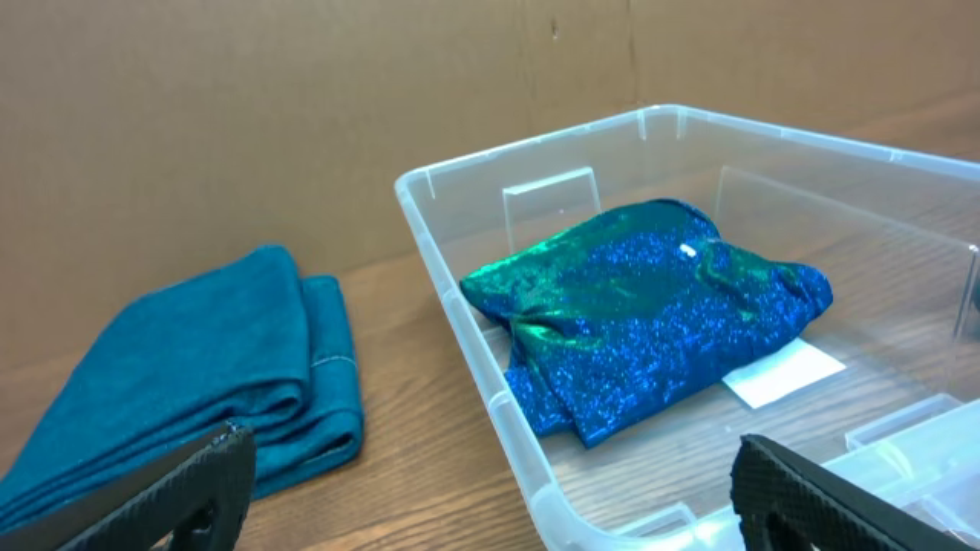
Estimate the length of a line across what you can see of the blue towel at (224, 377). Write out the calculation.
True size ≈ 23.3 cm
Edge pixels: (54, 400), (356, 360)
Size in pixels = √((356 - 54)² + (400 - 360)²) = 305 px
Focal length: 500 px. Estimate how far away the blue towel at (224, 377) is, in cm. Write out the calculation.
Distance = focal length · true size / size in pixels = 500 · 23.3 / 305 = 38.2 cm
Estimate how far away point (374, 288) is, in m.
0.551
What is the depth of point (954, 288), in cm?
27.5
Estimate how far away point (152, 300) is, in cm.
49.3
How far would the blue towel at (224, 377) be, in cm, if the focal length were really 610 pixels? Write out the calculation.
Distance = focal length · true size / size in pixels = 610 · 23.3 / 305 = 46.6 cm
